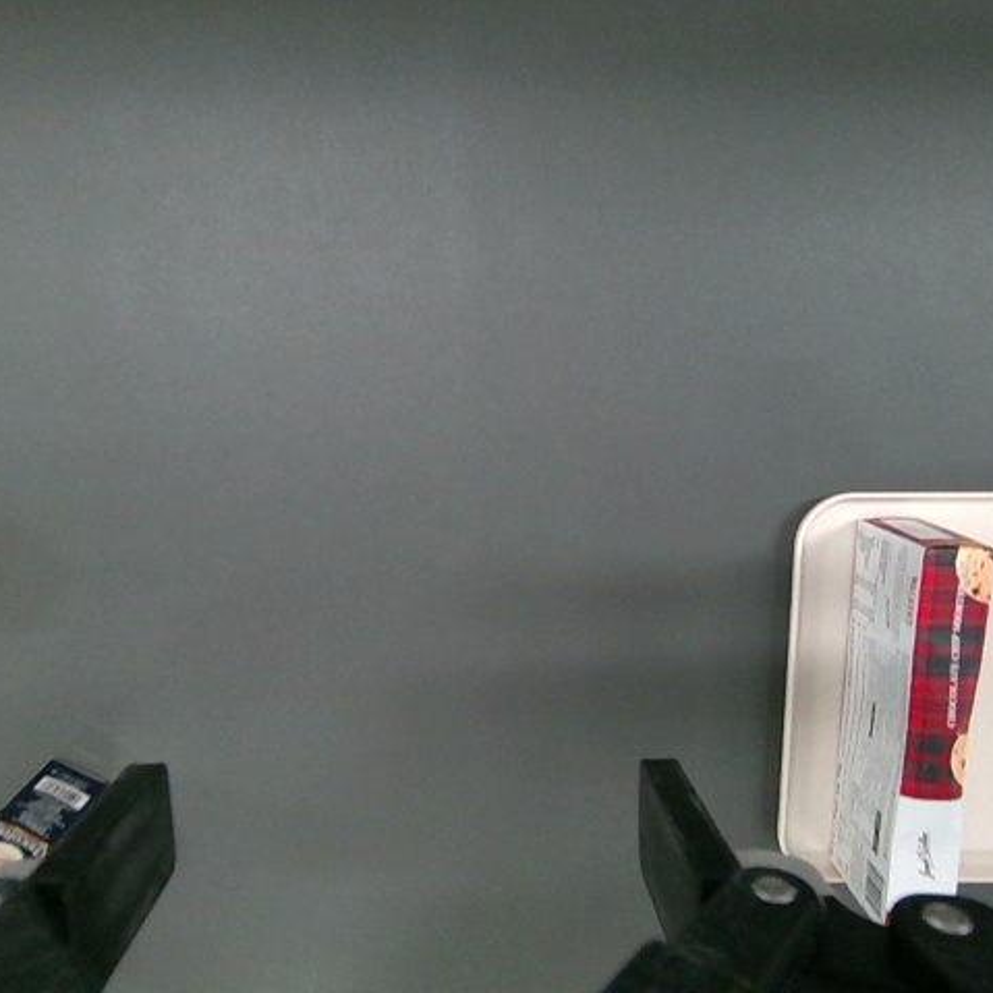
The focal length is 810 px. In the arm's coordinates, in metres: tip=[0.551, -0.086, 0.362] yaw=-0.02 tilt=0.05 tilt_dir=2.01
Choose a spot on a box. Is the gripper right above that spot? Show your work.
Box: pixel (923, 579)
Going straight down, the gripper lands at: (447, 518)
Error right in the image ~ 0.260 m
Error up in the image ~ -0.024 m
Image right, in the arm's axes = (cos(yaw), sin(yaw)) = (cos(-0.02), sin(-0.02)) = (1.000, -0.020)
Image up, in the arm's axes = (-sin(yaw), cos(yaw)) = (0.020, 1.000)
Move = error right * image right + error up * image up = 0.260 * (1.000, -0.020) + (-0.024) * (0.020, 1.000) = (0.260, -0.029) m
New position = tip + move = (0.551, -0.086) + (0.260, -0.029) = (0.811, -0.115) m
Distance to move = sqrt(0.260**2 + (-0.029)**2) = 0.262 m
Lined up (within 0.02 m)? 0.262 >= 0.02, so no
